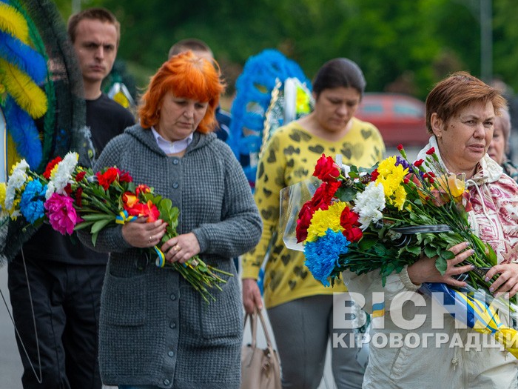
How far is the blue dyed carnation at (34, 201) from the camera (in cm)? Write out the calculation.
Edge pixels: (36, 178), (32, 224)
True size ≈ 16.7 cm
Apparent size = √((36 − 32)² + (224 − 178)²) = 46 px
Focal length ≈ 2540 px
Depth = focal length × true size ÷ apparent size = 2540 × 16.7 ÷ 46 = 922.1 cm
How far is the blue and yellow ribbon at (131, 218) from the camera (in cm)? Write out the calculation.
Edge pixels: (116, 215), (165, 266)
True size ≈ 24.6 cm
Apparent size = √((165 − 116)² + (266 − 215)²) = 71 px
Depth = focal length × true size ÷ apparent size = 2540 × 24.6 ÷ 71 = 880.1 cm
